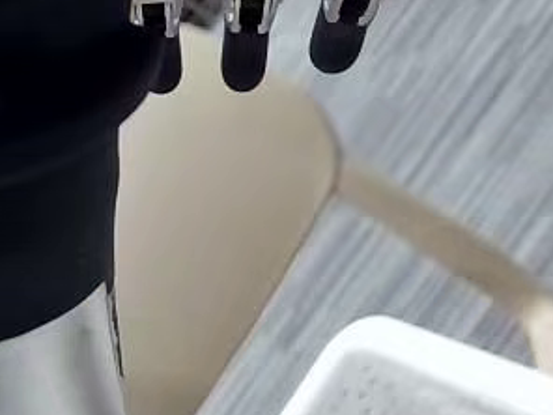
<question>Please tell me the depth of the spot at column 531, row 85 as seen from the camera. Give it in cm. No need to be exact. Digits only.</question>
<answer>118</answer>
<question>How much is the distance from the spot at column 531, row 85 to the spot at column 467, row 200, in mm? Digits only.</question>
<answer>264</answer>
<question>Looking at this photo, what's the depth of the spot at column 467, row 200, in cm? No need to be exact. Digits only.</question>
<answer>112</answer>
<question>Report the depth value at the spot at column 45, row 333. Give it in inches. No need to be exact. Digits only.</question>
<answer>2</answer>
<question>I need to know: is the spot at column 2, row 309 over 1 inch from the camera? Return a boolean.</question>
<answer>True</answer>
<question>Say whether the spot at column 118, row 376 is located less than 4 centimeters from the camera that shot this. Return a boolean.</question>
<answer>False</answer>
